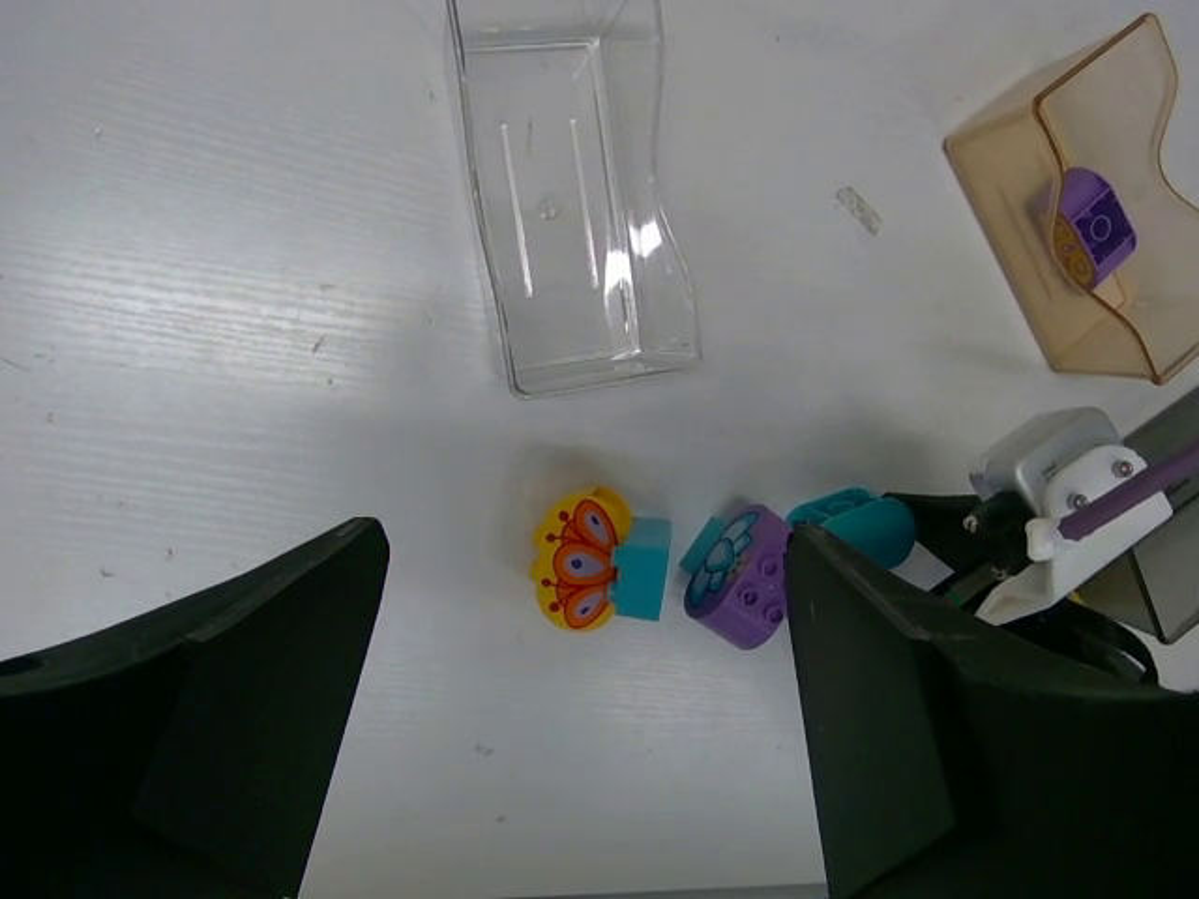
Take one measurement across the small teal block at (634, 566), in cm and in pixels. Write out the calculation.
True size ≈ 2.2 cm
Edge pixels: (615, 565), (668, 570)
Size in pixels = √((668 − 615)² + (570 − 565)²) = 53 px
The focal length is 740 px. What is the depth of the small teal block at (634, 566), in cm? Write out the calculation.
Depth = focal length × true size ÷ size in pixels = 740 × 2.2 ÷ 53 = 30.7 cm
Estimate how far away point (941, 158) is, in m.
0.390
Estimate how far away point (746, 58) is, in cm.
35.4
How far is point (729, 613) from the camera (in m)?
0.331
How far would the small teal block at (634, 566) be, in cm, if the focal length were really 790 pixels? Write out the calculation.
Depth = focal length × true size ÷ size in pixels = 790 × 2.2 ÷ 53 = 32.8 cm
